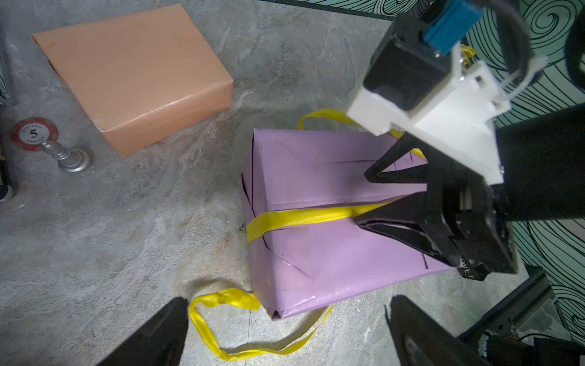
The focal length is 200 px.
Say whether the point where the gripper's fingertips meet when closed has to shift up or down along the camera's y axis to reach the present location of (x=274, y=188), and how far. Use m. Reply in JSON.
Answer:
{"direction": "up", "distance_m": 0.049}

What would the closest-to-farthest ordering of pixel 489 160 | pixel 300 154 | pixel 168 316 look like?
1. pixel 168 316
2. pixel 489 160
3. pixel 300 154

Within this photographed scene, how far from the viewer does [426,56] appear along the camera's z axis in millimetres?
90

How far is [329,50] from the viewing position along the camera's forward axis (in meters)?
0.45

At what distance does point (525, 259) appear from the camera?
1.732 ft

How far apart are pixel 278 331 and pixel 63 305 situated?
24.5cm

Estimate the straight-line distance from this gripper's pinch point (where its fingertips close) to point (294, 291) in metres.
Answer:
0.08

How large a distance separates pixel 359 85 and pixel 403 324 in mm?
109

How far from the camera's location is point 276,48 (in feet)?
1.32

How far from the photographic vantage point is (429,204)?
136mm

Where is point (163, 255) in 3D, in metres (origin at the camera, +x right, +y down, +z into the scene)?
(-0.157, 0.081, 0.259)

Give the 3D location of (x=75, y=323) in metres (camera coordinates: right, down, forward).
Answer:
(-0.227, 0.136, 0.217)

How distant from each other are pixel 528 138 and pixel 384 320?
0.32 m

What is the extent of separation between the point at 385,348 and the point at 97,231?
1.427 feet

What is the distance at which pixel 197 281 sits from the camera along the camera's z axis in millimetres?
264

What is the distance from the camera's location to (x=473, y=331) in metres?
0.40

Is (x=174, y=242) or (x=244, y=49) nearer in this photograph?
(x=174, y=242)

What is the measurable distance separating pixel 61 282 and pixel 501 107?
0.40 meters

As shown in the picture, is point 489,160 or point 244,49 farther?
point 244,49

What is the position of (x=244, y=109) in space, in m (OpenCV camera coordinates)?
(-0.074, -0.123, 0.346)

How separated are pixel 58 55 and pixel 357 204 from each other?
35.5cm

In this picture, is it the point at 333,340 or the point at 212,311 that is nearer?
the point at 212,311

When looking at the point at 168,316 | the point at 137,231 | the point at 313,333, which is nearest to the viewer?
the point at 168,316

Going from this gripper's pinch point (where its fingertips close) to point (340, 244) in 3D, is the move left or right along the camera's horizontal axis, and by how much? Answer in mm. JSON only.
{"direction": "right", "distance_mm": 50}

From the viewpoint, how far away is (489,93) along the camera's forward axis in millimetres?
103

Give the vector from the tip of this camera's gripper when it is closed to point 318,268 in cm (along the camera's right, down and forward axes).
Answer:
(2.7, 1.8, 8.9)

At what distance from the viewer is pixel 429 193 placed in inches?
5.51
